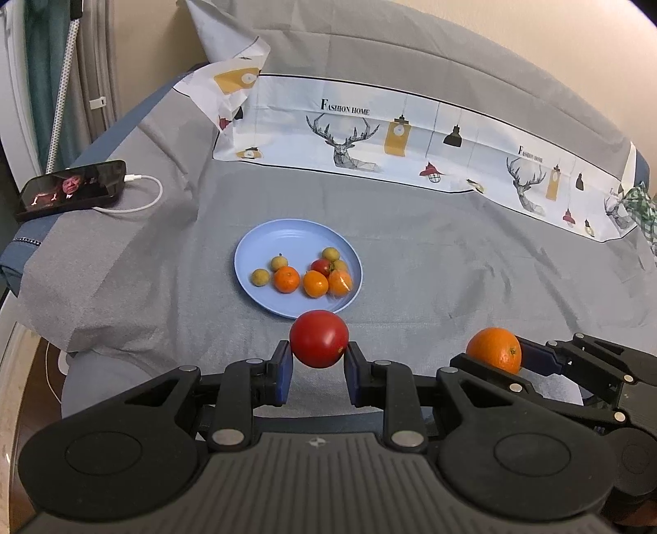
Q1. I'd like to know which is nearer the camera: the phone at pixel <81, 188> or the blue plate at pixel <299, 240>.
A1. the phone

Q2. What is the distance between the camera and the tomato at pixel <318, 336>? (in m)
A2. 0.138 m

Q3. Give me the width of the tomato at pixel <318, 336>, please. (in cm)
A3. 2.8 cm

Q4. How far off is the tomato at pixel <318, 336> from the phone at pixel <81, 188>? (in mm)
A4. 338 mm

